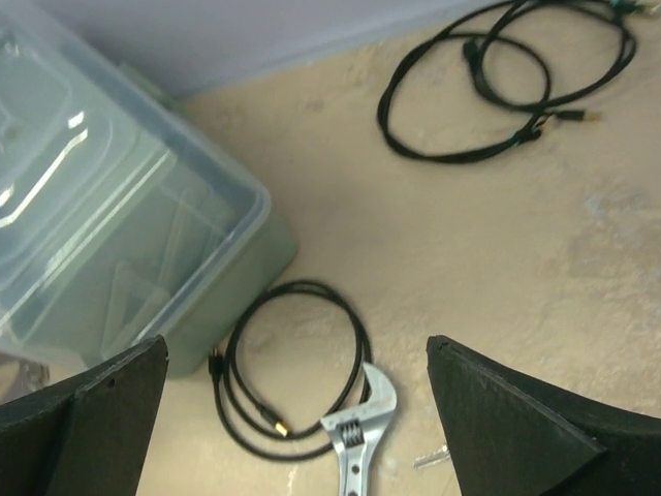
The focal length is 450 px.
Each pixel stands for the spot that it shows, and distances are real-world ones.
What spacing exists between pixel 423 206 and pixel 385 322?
0.396 ft

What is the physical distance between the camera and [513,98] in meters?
0.45

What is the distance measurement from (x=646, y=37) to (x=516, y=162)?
170mm

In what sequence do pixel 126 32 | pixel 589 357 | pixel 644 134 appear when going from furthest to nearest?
pixel 126 32, pixel 644 134, pixel 589 357

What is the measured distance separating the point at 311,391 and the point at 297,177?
0.23 m

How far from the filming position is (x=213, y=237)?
0.34m

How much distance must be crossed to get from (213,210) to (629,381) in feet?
1.10

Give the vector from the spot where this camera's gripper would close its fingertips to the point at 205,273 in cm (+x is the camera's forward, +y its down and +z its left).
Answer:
(20.8, -1.7, 8.9)

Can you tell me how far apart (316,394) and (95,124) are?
0.29 meters

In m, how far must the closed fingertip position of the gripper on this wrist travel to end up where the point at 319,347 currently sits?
0.28

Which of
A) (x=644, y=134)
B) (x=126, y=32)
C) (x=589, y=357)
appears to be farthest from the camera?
(x=126, y=32)

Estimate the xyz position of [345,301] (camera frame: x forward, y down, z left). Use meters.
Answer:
(0.431, 0.051, -0.014)

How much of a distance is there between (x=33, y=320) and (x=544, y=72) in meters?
0.48

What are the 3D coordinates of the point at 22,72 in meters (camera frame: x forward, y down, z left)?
(0.371, -0.152, 0.268)

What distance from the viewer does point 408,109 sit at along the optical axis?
0.49 m

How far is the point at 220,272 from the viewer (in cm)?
35.9

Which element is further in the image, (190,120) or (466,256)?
(190,120)

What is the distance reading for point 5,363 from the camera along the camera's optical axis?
0.54 meters

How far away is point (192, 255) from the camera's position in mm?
340

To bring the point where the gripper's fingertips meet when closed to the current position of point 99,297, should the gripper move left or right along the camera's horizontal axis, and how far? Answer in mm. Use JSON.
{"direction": "left", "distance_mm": 150}

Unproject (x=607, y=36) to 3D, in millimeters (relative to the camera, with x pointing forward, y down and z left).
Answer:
(446, -203, -266)

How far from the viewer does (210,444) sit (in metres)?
0.42

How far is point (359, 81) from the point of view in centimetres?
52.7

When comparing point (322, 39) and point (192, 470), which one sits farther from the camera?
point (322, 39)

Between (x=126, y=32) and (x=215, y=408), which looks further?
(x=126, y=32)

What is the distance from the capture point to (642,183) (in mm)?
392

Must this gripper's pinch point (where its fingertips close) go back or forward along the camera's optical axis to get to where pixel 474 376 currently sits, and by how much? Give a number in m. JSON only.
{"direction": "back", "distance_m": 0.035}
